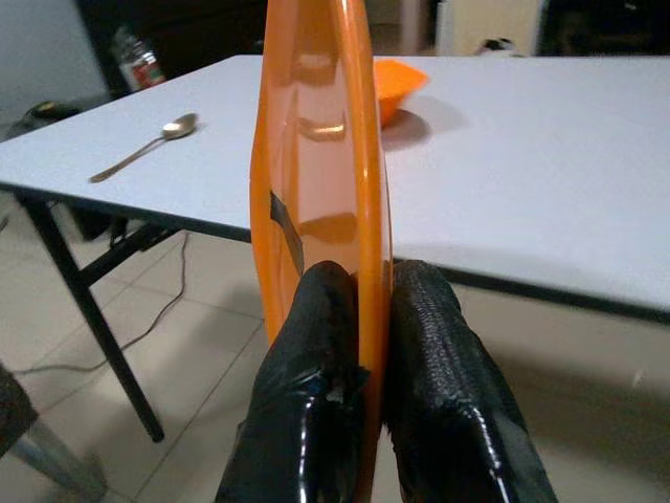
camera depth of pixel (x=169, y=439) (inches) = 35.5
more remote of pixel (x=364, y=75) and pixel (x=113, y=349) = pixel (x=113, y=349)
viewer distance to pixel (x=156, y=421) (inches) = 34.7
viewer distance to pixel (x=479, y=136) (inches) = 19.1
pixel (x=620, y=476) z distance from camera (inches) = 31.1
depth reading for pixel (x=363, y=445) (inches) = 2.6
